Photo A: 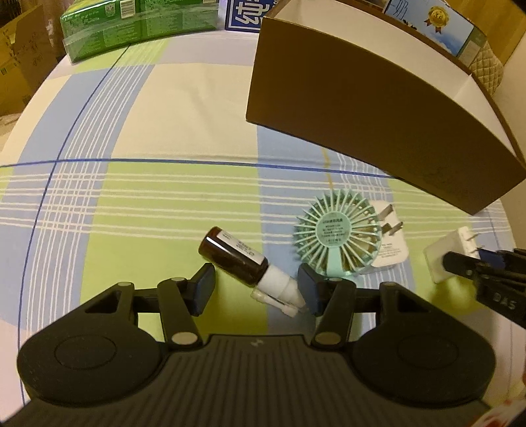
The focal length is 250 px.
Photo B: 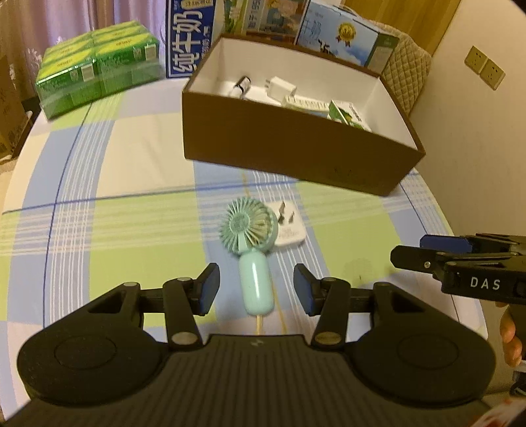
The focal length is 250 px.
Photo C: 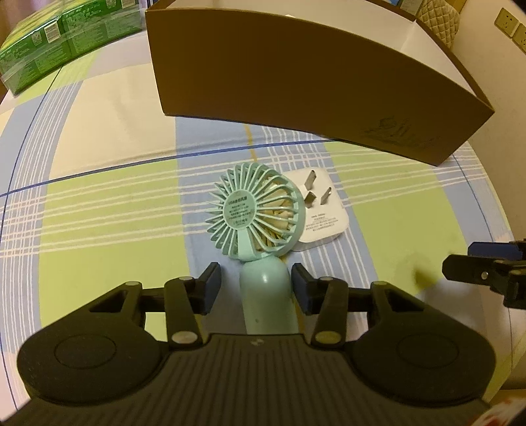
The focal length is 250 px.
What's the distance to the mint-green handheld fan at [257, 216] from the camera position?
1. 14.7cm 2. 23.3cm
1
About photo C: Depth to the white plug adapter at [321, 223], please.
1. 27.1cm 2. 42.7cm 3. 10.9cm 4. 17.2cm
4
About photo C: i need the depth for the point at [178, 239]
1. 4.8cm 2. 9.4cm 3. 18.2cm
3
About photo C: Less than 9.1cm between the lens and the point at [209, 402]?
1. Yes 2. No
1
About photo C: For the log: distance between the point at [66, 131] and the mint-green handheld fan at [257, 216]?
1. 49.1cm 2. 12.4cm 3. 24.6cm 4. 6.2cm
3
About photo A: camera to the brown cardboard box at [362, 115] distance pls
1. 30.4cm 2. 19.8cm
2
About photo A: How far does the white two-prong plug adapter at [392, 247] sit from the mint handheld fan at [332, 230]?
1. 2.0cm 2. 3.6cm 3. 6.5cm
3
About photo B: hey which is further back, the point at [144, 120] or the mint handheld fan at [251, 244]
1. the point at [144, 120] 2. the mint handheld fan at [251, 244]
1
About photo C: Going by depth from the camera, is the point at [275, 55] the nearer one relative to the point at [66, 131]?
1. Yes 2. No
1
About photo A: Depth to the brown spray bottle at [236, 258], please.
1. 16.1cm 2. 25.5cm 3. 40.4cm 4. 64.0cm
1
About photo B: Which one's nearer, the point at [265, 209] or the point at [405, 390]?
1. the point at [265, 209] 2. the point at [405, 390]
2
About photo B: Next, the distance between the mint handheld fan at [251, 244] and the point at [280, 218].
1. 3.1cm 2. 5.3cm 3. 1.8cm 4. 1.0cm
2
